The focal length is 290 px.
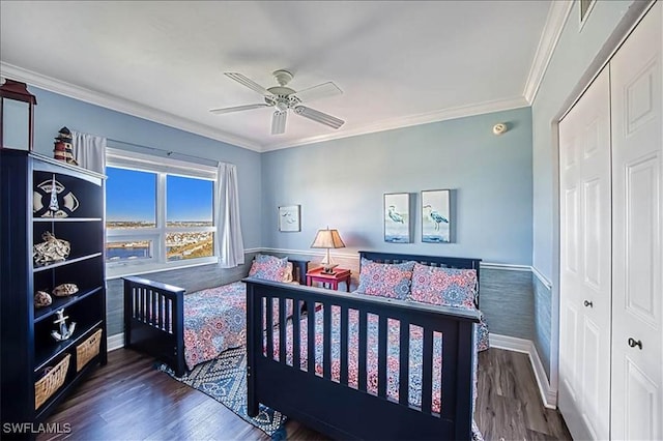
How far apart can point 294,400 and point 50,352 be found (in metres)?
1.82

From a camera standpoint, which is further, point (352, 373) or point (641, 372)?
point (352, 373)

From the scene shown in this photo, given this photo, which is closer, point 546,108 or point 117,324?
point 546,108

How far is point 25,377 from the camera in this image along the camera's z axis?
1822 mm

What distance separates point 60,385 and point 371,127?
3999 millimetres

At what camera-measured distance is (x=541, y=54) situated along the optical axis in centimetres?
220

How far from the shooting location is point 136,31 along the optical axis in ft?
6.44

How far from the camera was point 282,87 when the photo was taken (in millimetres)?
2400

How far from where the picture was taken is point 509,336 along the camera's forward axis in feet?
10.3

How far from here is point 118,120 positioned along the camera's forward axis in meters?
3.18

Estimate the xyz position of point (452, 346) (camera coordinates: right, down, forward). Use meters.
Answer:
(0.57, 0.60, 1.37)

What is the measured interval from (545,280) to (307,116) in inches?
97.1

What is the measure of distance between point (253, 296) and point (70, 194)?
2061 mm

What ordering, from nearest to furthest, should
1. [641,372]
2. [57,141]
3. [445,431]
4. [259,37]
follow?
[641,372] → [445,431] → [259,37] → [57,141]

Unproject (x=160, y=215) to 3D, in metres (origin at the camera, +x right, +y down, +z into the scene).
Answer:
(-2.16, -0.06, 3.66)

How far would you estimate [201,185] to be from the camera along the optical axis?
4.20 meters

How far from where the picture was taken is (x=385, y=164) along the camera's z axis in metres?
3.89

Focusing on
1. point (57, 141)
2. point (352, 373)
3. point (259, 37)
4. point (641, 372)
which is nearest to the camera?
point (641, 372)

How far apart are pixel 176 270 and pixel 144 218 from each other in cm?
76

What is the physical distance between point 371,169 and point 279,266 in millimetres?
1907

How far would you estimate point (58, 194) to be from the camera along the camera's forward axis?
2.53 meters

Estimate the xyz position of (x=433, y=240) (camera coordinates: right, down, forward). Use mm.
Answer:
(1241, 246, 3525)

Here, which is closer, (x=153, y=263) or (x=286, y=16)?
(x=286, y=16)
